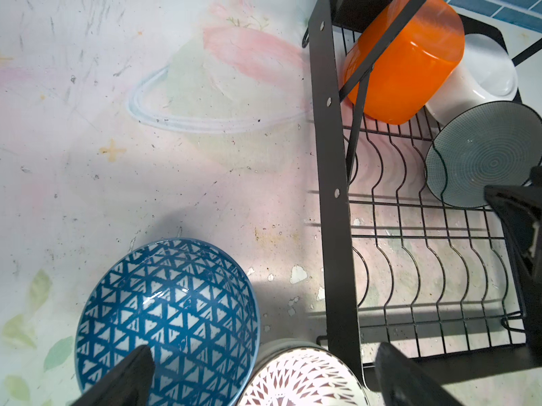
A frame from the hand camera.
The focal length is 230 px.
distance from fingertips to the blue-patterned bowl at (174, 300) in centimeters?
13.0
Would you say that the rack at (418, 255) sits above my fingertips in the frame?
Yes
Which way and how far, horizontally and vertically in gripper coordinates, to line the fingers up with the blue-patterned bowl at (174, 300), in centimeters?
left: 7.7, down: 6.2
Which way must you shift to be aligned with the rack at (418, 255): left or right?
right
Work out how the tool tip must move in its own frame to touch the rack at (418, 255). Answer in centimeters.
right: 19.7, down: 8.3, forward: 17.5
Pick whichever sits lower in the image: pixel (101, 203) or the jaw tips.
The jaw tips
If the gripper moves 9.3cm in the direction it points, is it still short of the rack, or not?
Yes
